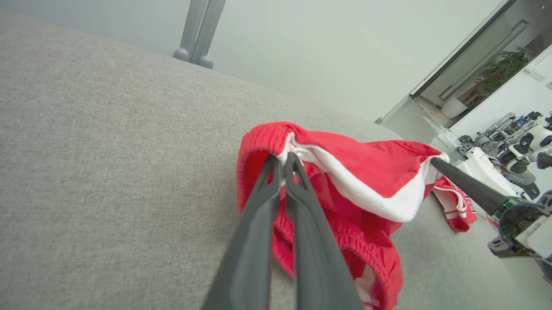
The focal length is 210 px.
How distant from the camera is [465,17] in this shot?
0.78m

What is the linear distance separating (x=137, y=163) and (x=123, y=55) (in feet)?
0.53

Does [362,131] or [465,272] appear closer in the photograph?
[465,272]

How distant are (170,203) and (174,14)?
1.775 feet

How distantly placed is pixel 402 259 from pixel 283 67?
2.082ft

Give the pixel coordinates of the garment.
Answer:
(366, 172)

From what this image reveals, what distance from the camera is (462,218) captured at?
0.35 metres

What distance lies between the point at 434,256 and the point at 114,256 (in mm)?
358

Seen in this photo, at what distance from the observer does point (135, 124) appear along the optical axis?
18.0 centimetres

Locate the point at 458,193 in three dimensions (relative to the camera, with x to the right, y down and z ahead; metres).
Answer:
(0.330, 0.084, 0.373)

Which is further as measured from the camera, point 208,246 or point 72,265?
point 208,246

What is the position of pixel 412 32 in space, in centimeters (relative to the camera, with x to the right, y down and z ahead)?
(50.6, -43.0, 76.7)

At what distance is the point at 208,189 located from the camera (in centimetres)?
17.2

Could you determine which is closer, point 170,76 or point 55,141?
point 55,141

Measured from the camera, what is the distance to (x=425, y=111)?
3990mm

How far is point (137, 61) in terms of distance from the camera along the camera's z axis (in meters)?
0.25

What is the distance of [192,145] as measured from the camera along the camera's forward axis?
0.639ft

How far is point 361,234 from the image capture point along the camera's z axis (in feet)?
0.54
